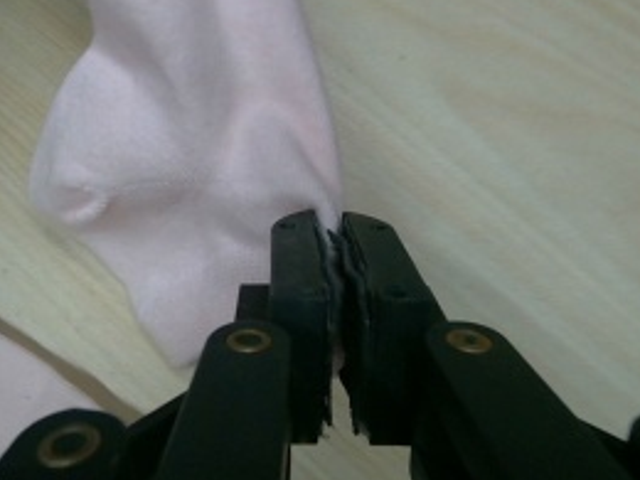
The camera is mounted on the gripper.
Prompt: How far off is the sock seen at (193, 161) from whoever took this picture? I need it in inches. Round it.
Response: 4 in.

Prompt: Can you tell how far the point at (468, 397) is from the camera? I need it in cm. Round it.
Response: 6 cm.

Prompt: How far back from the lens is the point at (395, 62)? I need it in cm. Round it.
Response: 16 cm.

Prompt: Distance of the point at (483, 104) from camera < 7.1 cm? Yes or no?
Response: No.

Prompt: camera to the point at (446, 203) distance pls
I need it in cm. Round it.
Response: 15 cm.

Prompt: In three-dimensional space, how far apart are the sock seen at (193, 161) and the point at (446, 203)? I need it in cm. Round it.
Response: 8 cm.

